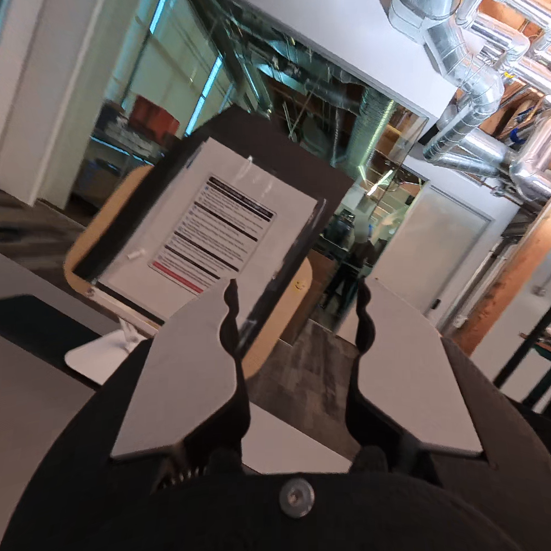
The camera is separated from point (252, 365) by 17.3 inches.
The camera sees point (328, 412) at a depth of 83.1 inches.
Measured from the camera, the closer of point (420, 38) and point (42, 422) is point (42, 422).
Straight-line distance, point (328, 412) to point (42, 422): 81.2 inches.
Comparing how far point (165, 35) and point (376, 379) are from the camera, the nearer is point (376, 379).
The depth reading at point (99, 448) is 2.5 inches.
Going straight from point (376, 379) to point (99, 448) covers 2.6 inches.
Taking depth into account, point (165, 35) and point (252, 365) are 193.4 inches apart.
